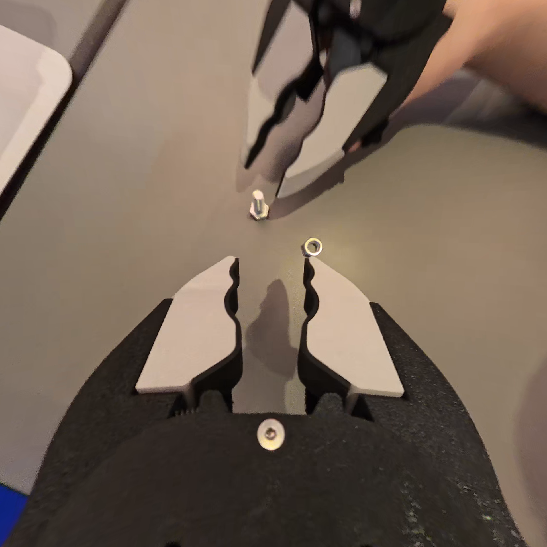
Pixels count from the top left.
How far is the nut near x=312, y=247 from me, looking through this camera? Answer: 8.7 inches
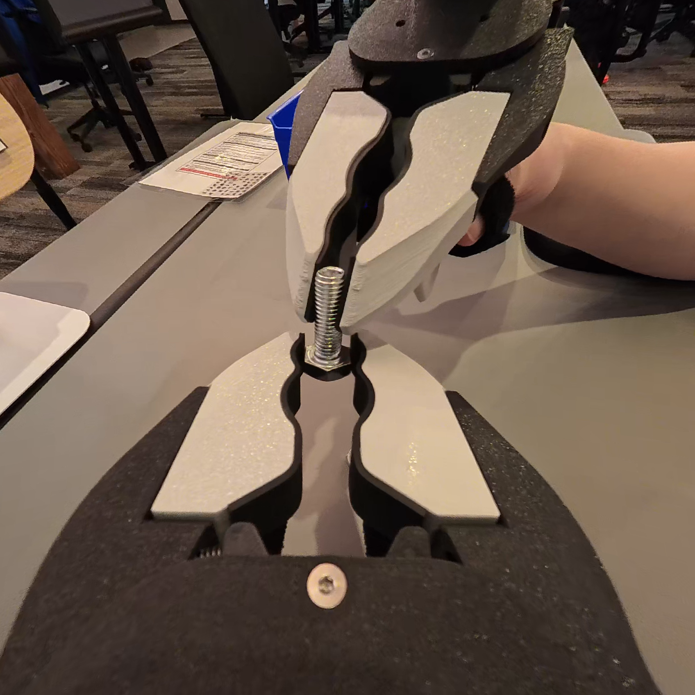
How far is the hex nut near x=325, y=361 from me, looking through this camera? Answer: 4.4 inches
